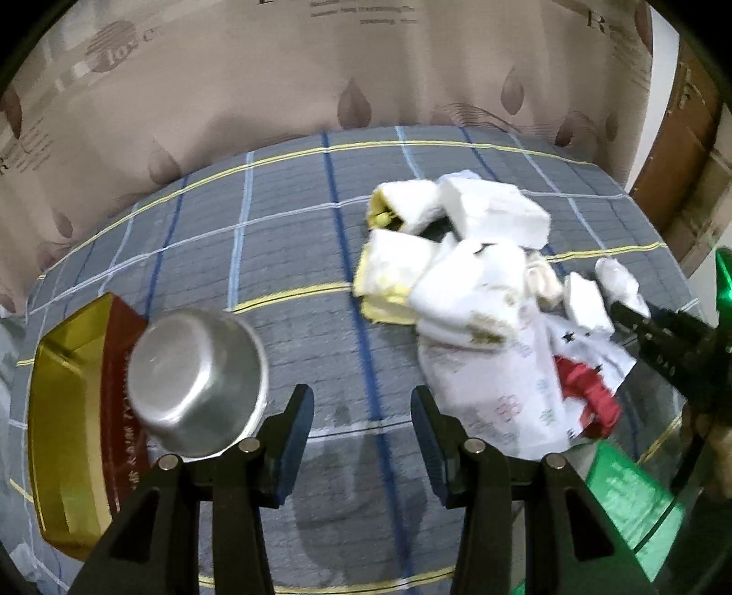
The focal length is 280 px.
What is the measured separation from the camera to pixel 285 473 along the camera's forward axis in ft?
0.23

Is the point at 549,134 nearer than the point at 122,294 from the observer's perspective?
No

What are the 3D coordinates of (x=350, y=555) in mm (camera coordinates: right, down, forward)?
(-6, 144, 122)

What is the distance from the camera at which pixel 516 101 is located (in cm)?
31.0

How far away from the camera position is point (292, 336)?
0.659 feet

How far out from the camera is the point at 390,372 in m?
0.18

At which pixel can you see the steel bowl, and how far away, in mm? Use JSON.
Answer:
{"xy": [197, 382], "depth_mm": 145}

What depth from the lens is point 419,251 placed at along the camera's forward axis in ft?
0.67

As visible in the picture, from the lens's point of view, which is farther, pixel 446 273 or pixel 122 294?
pixel 122 294

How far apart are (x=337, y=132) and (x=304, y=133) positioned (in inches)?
1.85

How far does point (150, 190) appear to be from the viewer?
12.20 inches

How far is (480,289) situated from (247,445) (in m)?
0.13

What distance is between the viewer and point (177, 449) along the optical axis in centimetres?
15.0

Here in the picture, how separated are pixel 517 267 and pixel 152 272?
341 millimetres

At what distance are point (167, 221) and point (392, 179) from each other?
0.947 feet

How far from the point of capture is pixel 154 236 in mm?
275

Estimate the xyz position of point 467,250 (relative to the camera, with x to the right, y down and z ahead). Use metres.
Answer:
(0.069, -0.042, 0.170)
